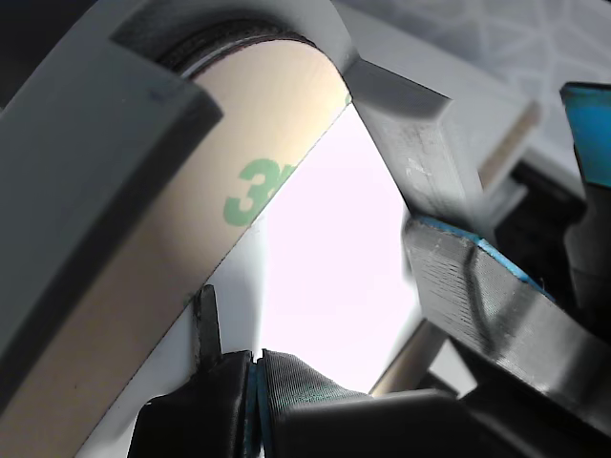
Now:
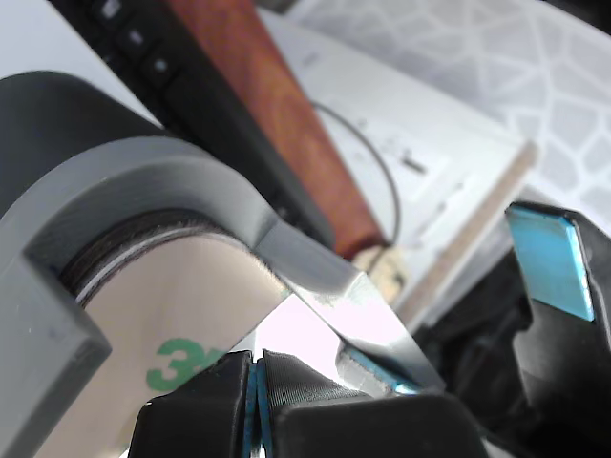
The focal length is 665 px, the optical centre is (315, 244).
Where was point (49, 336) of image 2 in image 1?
[148, 99]
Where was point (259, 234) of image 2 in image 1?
[341, 68]
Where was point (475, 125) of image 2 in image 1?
[478, 85]
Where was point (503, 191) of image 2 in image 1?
[507, 149]
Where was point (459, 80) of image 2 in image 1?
[461, 42]
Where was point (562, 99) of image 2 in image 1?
[563, 62]
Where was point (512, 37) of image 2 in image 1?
[512, 1]
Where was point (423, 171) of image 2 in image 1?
hidden
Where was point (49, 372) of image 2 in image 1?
[147, 136]
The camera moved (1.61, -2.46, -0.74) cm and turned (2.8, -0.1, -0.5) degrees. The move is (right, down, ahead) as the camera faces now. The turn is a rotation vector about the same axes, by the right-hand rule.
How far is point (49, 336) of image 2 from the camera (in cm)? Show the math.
Match in image 1: (148, 99)
Lens distortion: too large to triangulate
Depth ≈ 7.7 cm
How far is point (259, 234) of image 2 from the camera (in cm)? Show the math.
Match in image 1: (341, 68)
Lens distortion: too large to triangulate
Depth ≈ 12.6 cm
